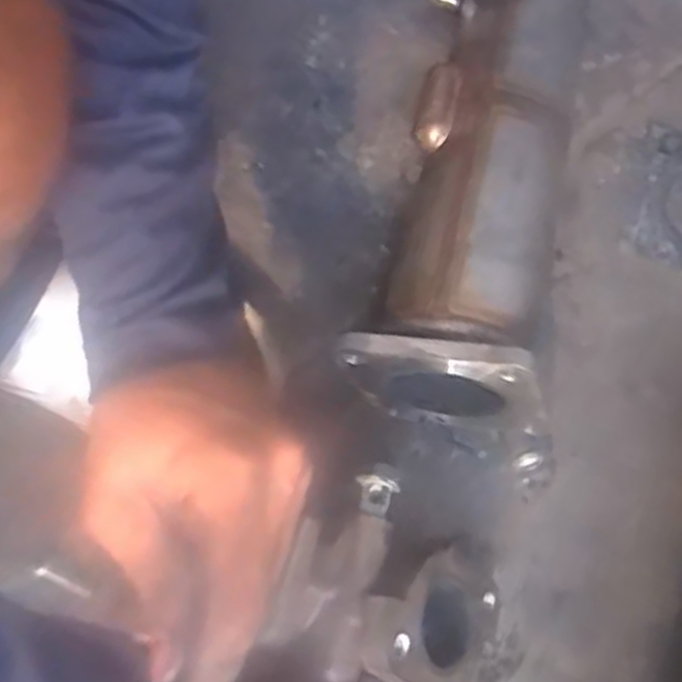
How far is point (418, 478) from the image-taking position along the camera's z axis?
1.711 ft

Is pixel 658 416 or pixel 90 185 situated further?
pixel 658 416

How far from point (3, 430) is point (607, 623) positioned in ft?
1.266

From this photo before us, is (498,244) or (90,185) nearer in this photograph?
(90,185)

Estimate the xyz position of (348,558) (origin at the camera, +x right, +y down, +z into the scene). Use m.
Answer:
(0.007, 0.098, 0.401)

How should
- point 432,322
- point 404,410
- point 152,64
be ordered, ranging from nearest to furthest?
point 152,64
point 432,322
point 404,410

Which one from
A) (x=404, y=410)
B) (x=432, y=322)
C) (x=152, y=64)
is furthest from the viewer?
(x=404, y=410)

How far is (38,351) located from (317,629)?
8.55 inches

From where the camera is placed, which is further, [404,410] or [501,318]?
[404,410]

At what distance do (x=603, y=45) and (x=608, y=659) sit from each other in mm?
410

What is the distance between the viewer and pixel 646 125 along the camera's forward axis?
0.549m

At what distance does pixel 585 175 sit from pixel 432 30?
164 millimetres

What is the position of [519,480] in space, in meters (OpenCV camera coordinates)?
(0.112, 0.083, 0.507)

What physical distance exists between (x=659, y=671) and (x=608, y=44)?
1.365 feet

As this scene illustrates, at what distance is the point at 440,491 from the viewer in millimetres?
517

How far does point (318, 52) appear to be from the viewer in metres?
0.607

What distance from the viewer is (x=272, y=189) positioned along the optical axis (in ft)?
1.918

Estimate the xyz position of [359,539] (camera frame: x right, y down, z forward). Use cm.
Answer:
(1.2, 8.9, 40.1)

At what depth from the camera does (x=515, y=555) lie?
1.638 feet

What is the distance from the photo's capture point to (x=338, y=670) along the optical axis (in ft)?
1.241

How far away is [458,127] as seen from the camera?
0.454 meters

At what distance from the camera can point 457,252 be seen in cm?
42.3

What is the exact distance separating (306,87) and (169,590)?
406 millimetres
